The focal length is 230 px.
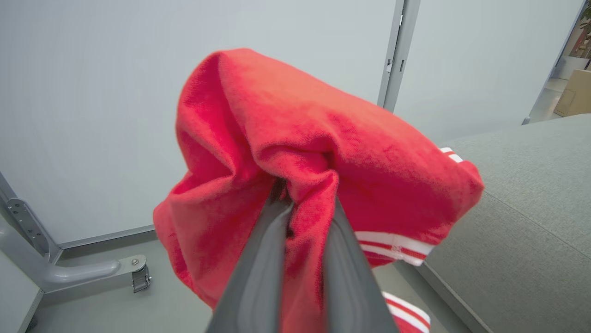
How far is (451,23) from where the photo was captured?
0.677m

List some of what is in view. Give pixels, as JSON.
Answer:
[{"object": "red cloth", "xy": [323, 138]}]

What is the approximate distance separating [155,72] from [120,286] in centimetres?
53.3

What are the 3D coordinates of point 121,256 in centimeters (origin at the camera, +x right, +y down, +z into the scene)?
(-49.5, 27.7, 61.8)

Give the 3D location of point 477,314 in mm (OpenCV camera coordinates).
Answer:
(343, 295, 408)

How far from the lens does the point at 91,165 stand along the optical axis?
1.624ft

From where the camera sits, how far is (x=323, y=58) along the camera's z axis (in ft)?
1.907

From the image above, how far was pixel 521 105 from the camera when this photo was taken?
1.035 metres

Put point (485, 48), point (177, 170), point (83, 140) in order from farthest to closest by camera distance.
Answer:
point (485, 48)
point (177, 170)
point (83, 140)

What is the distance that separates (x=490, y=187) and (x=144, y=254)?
2.794ft

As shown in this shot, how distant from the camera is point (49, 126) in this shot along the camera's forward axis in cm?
42.9

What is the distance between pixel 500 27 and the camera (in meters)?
0.754

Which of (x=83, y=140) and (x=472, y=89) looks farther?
(x=472, y=89)

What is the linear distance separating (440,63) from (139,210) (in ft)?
3.347

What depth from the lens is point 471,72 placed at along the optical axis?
0.809m

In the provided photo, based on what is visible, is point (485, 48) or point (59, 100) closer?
point (59, 100)

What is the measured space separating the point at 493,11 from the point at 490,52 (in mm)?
141

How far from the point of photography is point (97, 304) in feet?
1.657
